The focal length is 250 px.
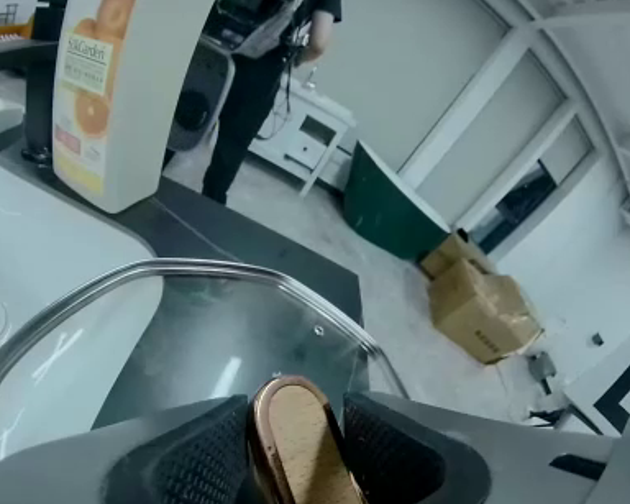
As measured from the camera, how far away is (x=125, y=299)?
0.137m

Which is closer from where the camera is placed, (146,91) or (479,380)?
(146,91)

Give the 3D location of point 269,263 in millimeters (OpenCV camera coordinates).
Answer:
(-45, 11, 247)

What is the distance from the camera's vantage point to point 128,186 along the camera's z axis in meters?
0.182

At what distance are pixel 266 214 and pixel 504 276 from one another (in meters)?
2.247

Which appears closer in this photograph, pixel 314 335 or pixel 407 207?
pixel 314 335

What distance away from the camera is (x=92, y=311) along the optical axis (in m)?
0.118

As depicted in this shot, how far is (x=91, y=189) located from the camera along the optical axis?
6.43 inches

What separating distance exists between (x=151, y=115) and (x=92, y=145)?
5.1 cm

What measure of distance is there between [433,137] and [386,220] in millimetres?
1158

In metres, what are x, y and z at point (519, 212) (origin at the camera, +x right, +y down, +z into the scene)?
(2.792, -0.580, 2.926)

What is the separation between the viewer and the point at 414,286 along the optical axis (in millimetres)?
2297

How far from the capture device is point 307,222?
2099 millimetres

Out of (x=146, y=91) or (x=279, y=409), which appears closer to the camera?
(x=279, y=409)

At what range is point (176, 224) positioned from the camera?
21.6 centimetres

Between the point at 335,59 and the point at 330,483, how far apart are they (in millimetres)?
2873

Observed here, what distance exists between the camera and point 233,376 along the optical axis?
0.148m
